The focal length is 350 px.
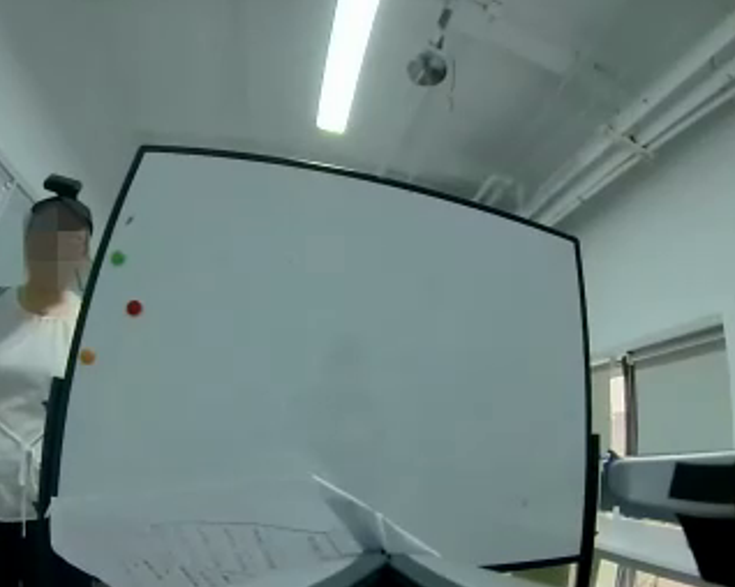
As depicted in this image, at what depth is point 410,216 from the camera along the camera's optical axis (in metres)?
0.860

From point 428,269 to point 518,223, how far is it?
1.104 feet

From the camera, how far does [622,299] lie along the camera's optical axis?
79.69 inches

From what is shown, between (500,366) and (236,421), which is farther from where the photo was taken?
(500,366)

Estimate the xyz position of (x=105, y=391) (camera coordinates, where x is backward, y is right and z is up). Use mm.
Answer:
(-567, -508, -163)

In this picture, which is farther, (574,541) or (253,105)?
(253,105)

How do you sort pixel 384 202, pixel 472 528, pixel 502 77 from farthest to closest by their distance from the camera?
pixel 502 77
pixel 384 202
pixel 472 528

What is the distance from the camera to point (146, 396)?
0.579 m

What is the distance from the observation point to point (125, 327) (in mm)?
625

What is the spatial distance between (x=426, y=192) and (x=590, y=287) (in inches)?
82.01

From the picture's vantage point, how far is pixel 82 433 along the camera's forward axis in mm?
525

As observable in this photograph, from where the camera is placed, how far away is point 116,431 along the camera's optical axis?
541 millimetres

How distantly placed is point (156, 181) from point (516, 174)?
3.081m

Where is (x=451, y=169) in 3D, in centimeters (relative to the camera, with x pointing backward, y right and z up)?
(-323.4, 76.3, 116.5)

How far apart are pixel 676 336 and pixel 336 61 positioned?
7.615 feet

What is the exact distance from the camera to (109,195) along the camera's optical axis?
329.2 centimetres

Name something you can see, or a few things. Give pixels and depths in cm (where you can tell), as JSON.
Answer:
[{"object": "whiteboard", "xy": [338, 370], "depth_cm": 67.0}, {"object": "paper", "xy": [209, 546]}]

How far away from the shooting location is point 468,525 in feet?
1.927
